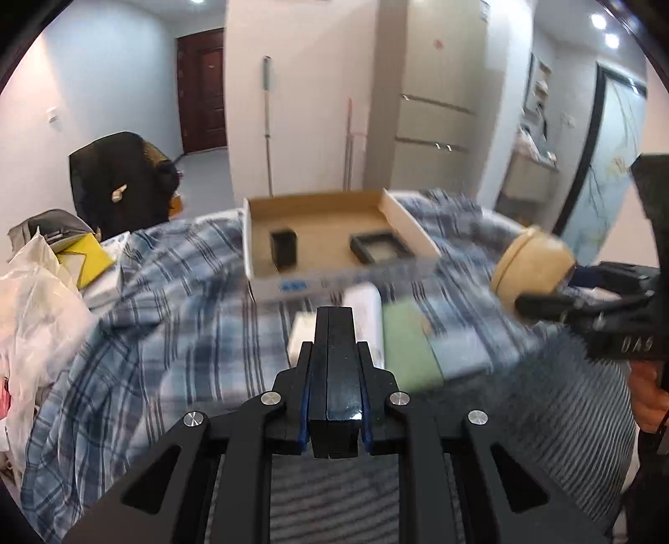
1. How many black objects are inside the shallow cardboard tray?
Two black objects
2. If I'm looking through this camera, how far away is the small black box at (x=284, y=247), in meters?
The depth is 0.300 metres.
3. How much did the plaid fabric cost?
The photo can't show what the plaid fabric cost.
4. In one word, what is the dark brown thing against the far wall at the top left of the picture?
Door
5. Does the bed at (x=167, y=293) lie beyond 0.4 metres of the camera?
No.
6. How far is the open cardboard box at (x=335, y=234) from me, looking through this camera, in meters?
It's 0.386 metres away.
